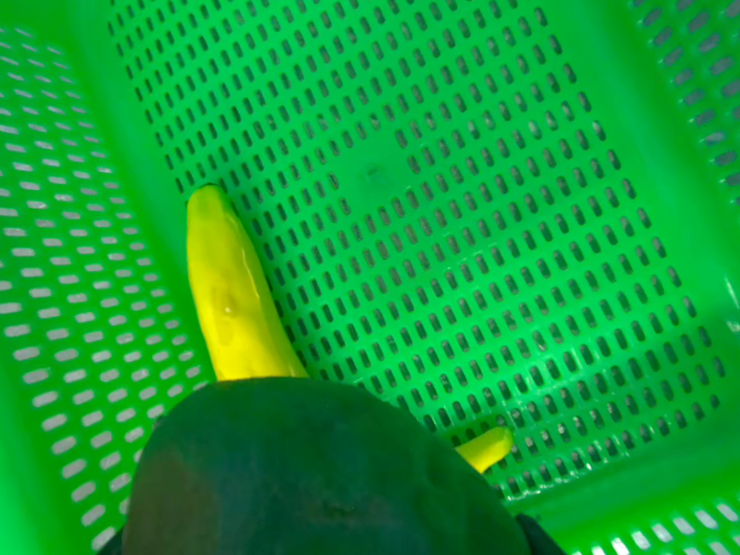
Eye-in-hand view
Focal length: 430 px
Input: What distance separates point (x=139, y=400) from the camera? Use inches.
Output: 6.0
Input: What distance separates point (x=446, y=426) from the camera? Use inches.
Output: 7.2
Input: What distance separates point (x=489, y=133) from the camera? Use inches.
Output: 7.1
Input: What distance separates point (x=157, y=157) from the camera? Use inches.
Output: 7.8
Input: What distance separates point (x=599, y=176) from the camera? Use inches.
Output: 7.0
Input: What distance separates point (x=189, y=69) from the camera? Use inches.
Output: 7.7
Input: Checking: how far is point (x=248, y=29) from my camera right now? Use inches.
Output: 7.6
